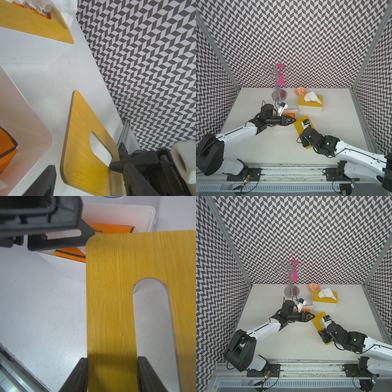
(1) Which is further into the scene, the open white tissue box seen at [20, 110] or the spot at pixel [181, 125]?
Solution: the spot at pixel [181, 125]
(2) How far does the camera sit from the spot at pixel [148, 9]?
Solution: approx. 54.0 centimetres
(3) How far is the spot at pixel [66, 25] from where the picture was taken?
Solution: approx. 26.7 centimetres
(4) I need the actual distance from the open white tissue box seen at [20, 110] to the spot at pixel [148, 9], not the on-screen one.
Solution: approx. 63.8 centimetres
